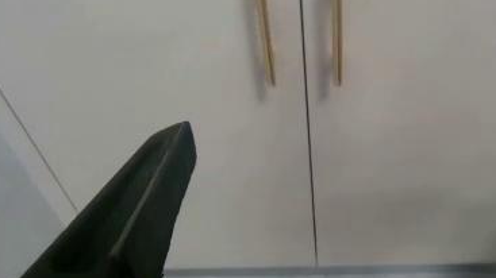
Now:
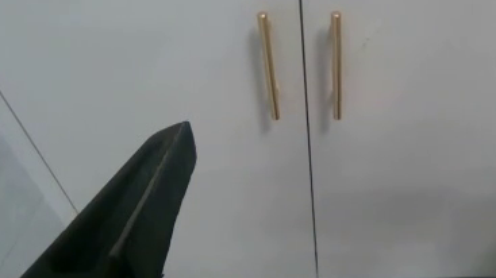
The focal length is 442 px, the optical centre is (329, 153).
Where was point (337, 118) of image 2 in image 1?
[337, 84]
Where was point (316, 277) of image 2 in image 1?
[316, 264]
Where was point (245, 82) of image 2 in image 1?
[239, 45]
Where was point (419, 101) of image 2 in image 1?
[425, 67]
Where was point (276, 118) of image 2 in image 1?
[272, 84]
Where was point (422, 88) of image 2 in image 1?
[428, 52]
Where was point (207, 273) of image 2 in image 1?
[202, 258]
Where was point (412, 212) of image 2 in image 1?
[416, 191]
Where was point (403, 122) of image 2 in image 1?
[407, 90]
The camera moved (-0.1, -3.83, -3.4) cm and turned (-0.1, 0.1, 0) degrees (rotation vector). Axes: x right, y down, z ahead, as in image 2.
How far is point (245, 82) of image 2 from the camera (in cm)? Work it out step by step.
Match in image 1: (239, 45)
Lens distortion: small
Without the rotation = (239, 45) rotated by (0.1, -0.1, 0) degrees = (238, 44)
Disparity in y = 44 − 82 = -38 px
Pixels from centre = 44 − 153 = -109 px
Depth = (focal length × move down − pixels from centre × move ahead) / disparity = (442 × (-3.83) − (-109) × (-3.4)) / (-38) = (-1692.86 − 370.6) / (-38) = -2063.46 / (-38) = 54.3 cm
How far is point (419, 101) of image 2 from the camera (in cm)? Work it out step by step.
Match in image 1: (425, 67)
Lens distortion: small
Without the rotation = (425, 67) rotated by (0.1, -0.1, 0) degrees = (424, 66)
Disparity in y = 66 − 101 = -35 px
Pixels from centre = 66 − 153 = -87 px
Depth = (focal length × move down − pixels from centre × move ahead) / disparity = (442 × (-3.83) − (-87) × (-3.4)) / (-35) = (-1692.86 − 295.8) / (-35) = -1988.66 / (-35) = 56.8 cm
